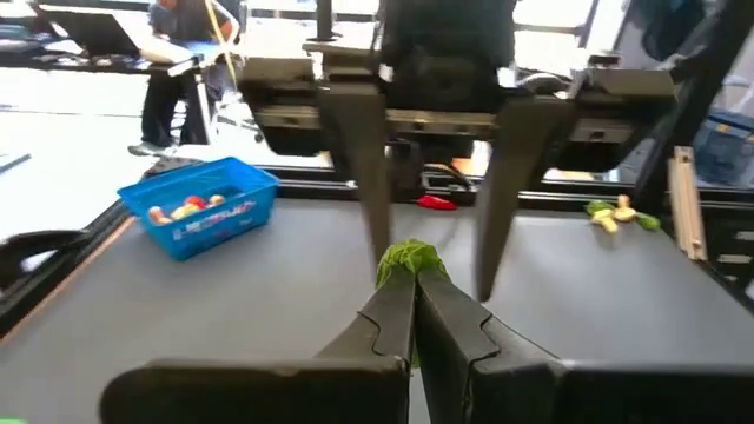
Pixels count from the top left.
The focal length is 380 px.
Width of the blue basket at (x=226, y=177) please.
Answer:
15.4 cm.
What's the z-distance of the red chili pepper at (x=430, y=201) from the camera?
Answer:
54.3 cm.
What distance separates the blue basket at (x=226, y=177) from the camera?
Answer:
53.5 cm.
